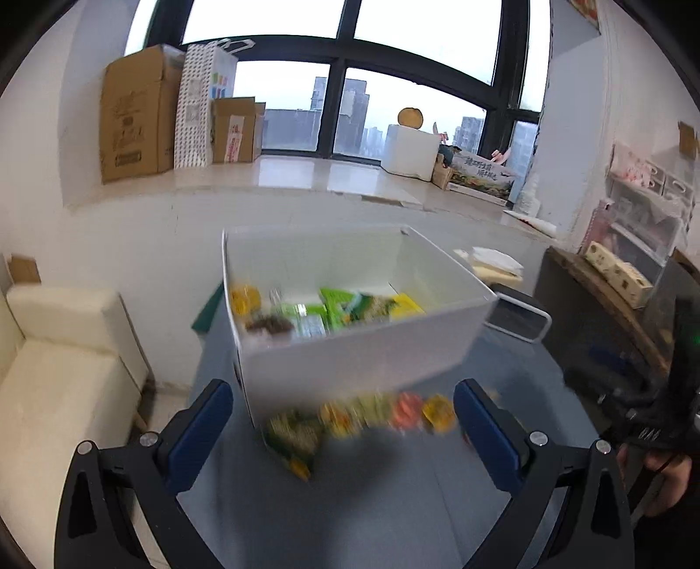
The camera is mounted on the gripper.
extra camera distance the surface at 565,296 compared to the surface at 383,255 (millimetres) = 351
the surface at 308,143 observed depth (millimetres) = 917
the surface at 418,412 or the surface at 543,233 nearer camera = surface at 418,412
line length the surface at 543,233 to the surface at 461,521 (millimetres) = 868
the surface at 461,521 range from camera (millimetres) = 178
Euclidean distance the surface at 308,143 to the surface at 565,296 (millimetres) = 1177
the surface at 195,192 depth value (millimetres) = 448
